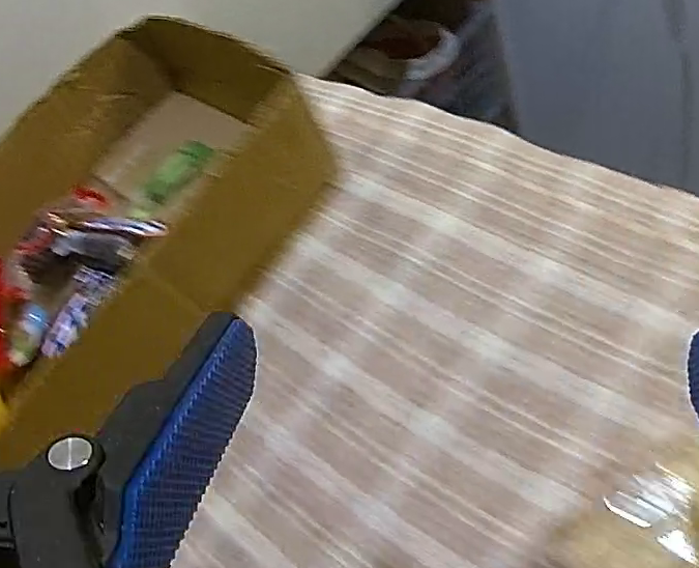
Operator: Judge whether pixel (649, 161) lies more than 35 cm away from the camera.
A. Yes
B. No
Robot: A
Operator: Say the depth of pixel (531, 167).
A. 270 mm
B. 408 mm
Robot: A
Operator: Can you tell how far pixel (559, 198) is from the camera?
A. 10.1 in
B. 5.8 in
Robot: A
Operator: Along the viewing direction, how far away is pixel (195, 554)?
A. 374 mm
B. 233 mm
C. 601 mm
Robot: B
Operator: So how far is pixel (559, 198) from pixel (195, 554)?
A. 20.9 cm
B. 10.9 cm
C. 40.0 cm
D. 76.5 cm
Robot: A
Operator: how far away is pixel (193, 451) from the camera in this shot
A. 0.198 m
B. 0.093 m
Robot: B
